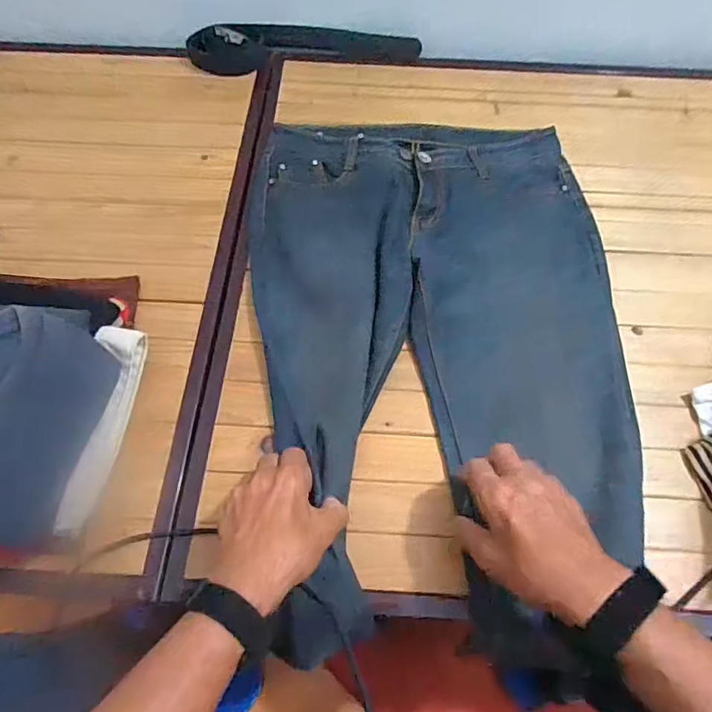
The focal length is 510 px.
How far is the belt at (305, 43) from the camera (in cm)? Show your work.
Edge pixels: (185, 49), (422, 49)
Physical size ~ 36.9 cm
Size in the image = 422 - 185 = 237 px
Distance from the camera = focal length * physical size / size in the image = 510 * 36.9 / 237 = 79.4 cm
